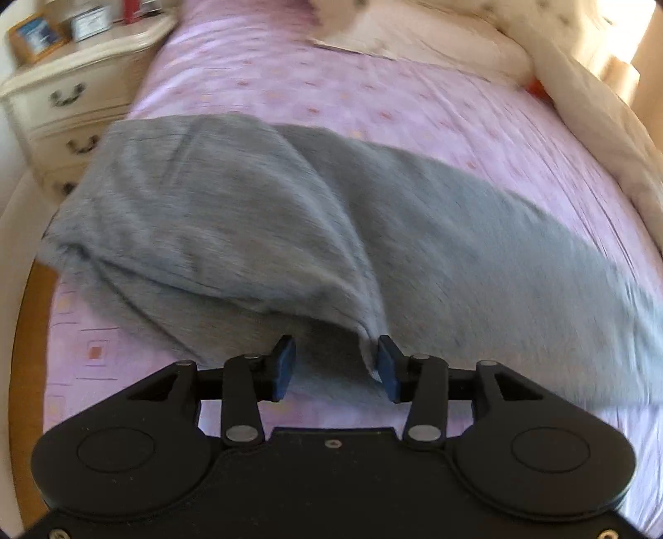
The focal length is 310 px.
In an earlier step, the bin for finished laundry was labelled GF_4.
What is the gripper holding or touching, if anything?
It seems to be pinching nothing; grey fabric is just ahead.
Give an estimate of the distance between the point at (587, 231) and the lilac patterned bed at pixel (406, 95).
approx 31cm
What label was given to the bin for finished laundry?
GF_4
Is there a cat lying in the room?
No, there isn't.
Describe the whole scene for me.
A black two-fingered gripper faces a grey piece of clothing or cloth spread and partly folded on a bed with a lilac patterned cover. A cream nightstand with drawers stands at the left, with a framed picture on top. Pale bedding and a tufted headboard are at the far end.
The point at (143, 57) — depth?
Its depth is about 47cm.
